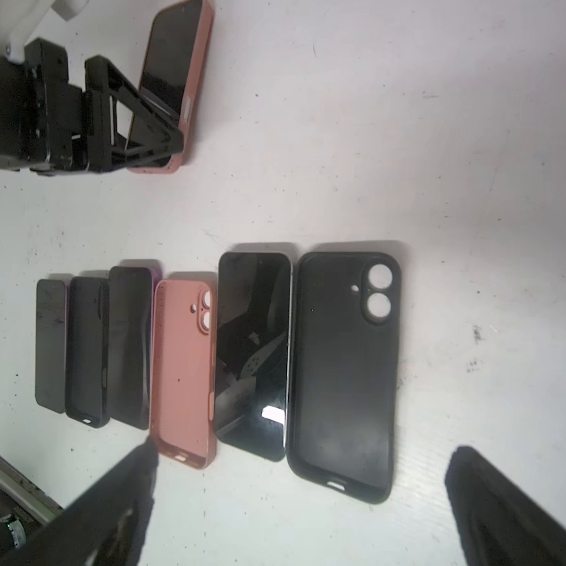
Does dragging the pink phone case located at column 182, row 407 rightward take it away from the middle of the image?
=> No.
With col = 1 - int(2 * x / width), which index would the pink phone case located at column 182, row 407 get, column 0 or column 1?
=> Column 1.
